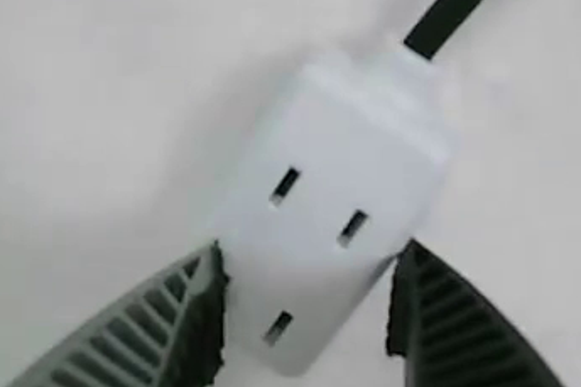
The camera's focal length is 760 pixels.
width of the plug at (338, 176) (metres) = 0.030
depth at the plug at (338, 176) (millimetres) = 123
